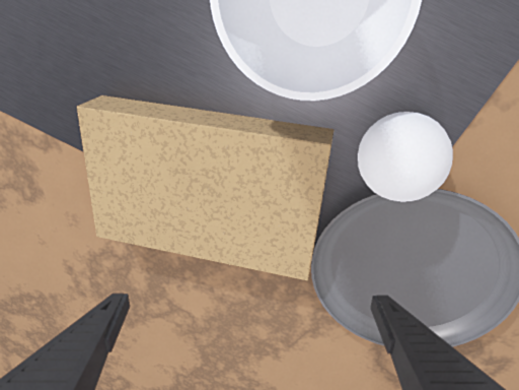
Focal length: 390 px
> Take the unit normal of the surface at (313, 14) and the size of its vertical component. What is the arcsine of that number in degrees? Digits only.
90
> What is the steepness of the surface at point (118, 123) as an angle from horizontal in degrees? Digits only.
0
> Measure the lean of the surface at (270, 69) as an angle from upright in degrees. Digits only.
17
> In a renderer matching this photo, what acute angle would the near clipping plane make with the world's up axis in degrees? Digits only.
59
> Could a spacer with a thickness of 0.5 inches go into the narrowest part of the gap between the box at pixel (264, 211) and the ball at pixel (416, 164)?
Yes.
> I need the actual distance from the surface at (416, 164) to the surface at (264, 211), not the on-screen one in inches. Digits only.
4.7
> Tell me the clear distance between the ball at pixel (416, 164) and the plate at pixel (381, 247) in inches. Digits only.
0.2
